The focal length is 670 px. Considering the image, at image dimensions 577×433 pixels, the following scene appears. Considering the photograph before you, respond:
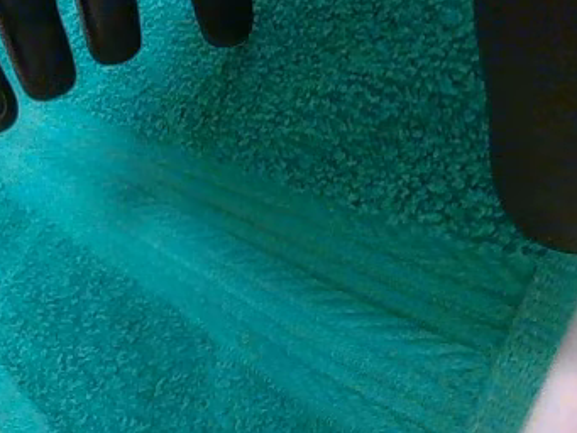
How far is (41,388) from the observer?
0.612ft

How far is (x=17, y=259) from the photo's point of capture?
8.46 inches

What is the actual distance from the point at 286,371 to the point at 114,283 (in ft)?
0.21

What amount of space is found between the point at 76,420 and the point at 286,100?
0.10m

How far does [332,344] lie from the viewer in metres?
0.13

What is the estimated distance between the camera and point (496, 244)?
118mm

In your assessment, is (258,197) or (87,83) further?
(87,83)

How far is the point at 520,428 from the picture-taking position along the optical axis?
0.11 meters

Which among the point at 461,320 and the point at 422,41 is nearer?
the point at 461,320

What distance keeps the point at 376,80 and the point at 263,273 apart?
4.8cm

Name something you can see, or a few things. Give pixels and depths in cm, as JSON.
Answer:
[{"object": "towel", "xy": [225, 364], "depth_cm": 14.7}]

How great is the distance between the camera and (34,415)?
18.4 cm

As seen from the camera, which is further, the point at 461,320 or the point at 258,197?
the point at 258,197

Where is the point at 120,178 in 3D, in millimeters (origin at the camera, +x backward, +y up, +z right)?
(-192, 11, -49)

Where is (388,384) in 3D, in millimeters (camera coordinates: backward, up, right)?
(-123, -30, 18)

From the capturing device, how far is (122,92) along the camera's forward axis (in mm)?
205

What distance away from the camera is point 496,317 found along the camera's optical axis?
115 mm

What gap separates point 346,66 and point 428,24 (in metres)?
0.02
